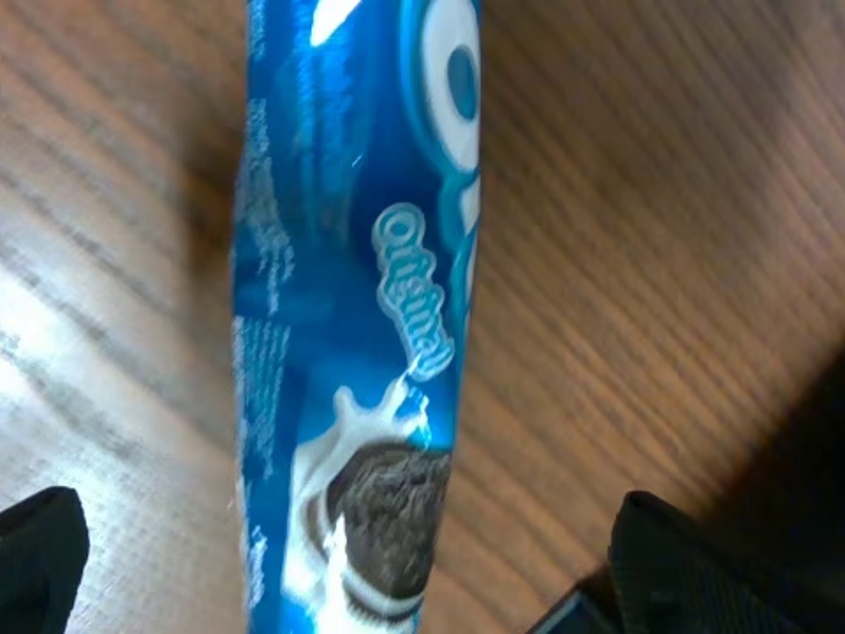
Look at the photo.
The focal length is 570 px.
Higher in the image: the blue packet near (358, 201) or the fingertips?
the blue packet near (358, 201)

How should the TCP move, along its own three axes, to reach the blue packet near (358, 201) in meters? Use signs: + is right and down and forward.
[+0.003, -0.047, +0.028]

